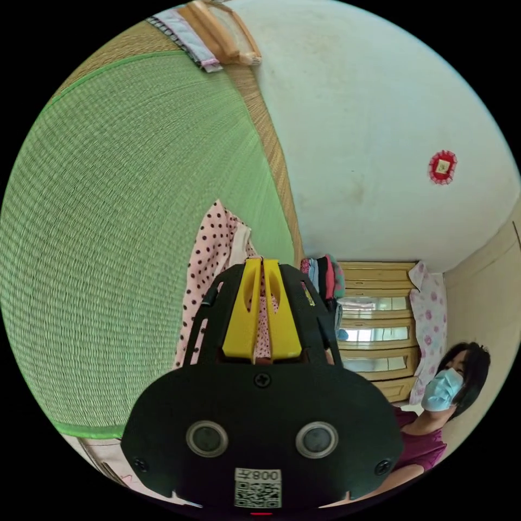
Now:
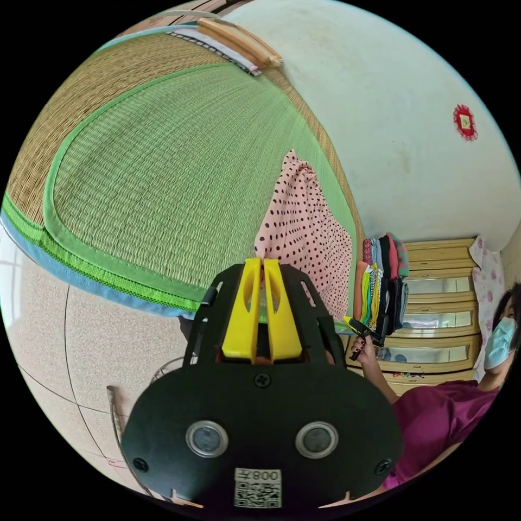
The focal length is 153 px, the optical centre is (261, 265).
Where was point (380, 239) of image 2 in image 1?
[318, 260]
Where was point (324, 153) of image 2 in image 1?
[273, 177]
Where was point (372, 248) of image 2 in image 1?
[309, 269]
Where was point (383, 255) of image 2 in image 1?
[320, 276]
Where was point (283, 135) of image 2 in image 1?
[215, 168]
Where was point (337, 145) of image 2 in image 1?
[291, 165]
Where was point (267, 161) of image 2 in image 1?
[174, 228]
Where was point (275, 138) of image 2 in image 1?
[200, 176]
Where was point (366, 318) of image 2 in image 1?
hidden
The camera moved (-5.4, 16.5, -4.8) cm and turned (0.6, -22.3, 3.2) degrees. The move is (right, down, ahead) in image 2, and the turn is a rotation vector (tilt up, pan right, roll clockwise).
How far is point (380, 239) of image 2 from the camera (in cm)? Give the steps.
Same point in image 1: (318, 260)
Lens distortion: too large to triangulate
Depth ~ 122.5 cm
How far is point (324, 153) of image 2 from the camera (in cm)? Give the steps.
Same point in image 1: (273, 177)
Lens distortion: too large to triangulate
Depth ~ 58.8 cm
